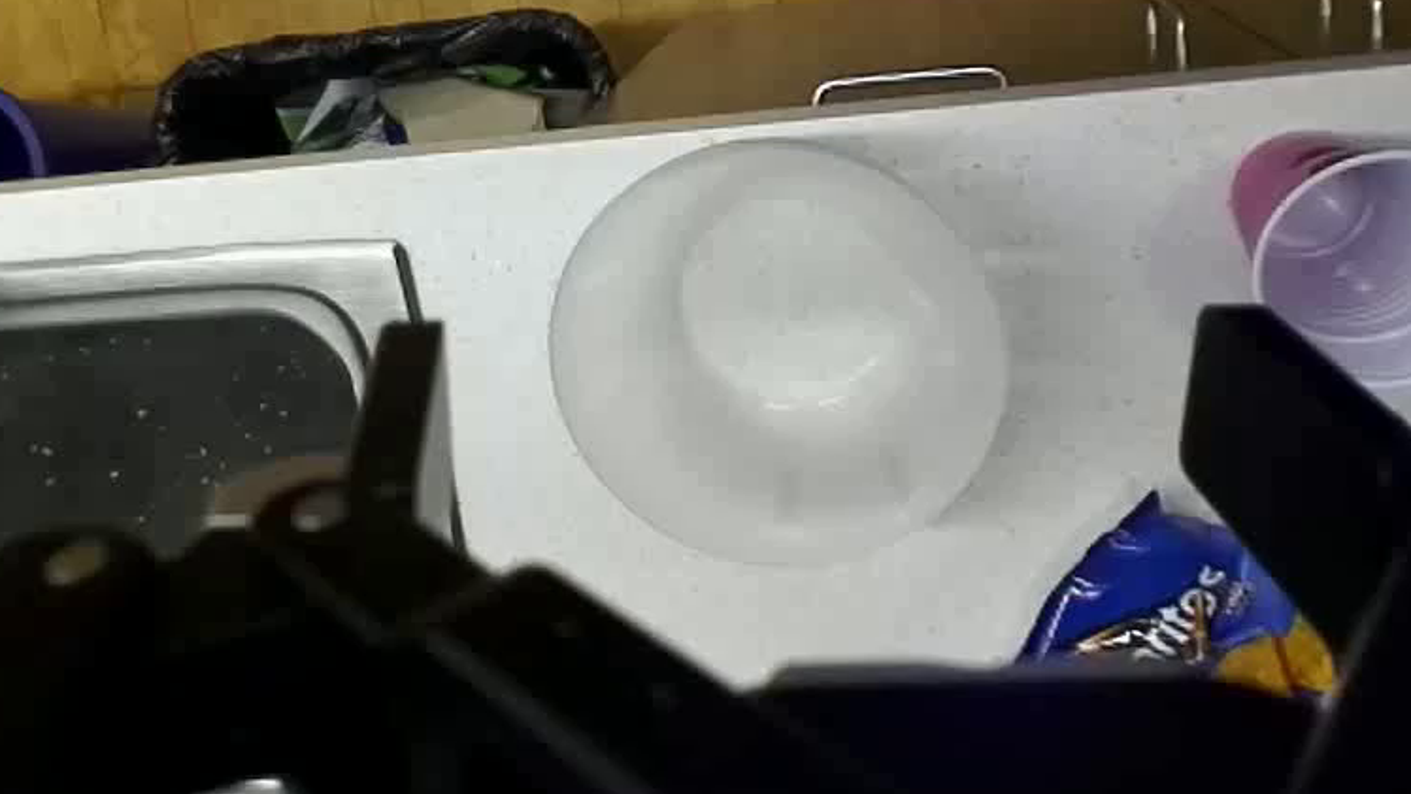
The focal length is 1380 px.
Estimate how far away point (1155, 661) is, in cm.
64.5
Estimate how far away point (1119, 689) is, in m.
0.098
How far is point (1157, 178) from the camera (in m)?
0.651
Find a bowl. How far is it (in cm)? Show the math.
Position in the image: (661, 438)
Opposite edges: (551, 355), (1008, 355)
Size in pixels = 1008 − 551 = 457 px
Actual size ≈ 21.4 cm
Distance from the camera = focal length × actual size / size in pixels = 1380 × 21.4 / 457 = 64.6 cm
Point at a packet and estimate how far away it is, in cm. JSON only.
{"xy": [1151, 596], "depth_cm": 66.5}
